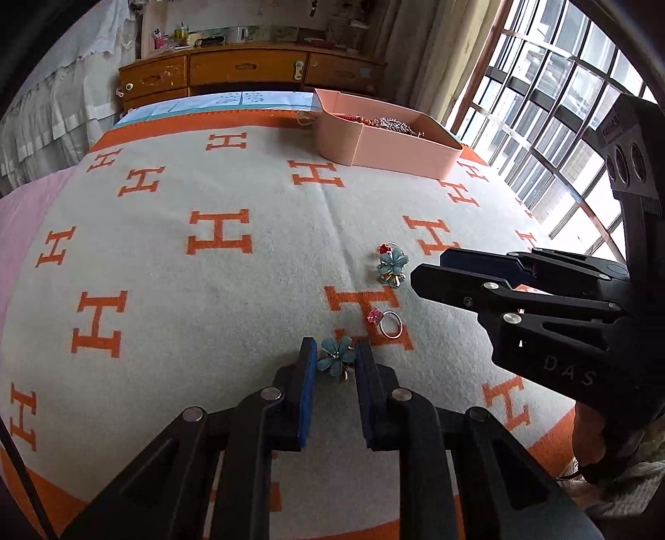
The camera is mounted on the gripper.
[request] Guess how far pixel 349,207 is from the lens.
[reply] 206 millimetres
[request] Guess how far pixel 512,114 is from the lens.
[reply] 562 millimetres
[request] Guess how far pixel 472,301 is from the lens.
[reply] 106 millimetres
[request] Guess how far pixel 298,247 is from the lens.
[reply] 171 millimetres
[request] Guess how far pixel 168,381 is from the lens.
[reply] 106 millimetres
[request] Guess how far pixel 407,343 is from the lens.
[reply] 146 millimetres
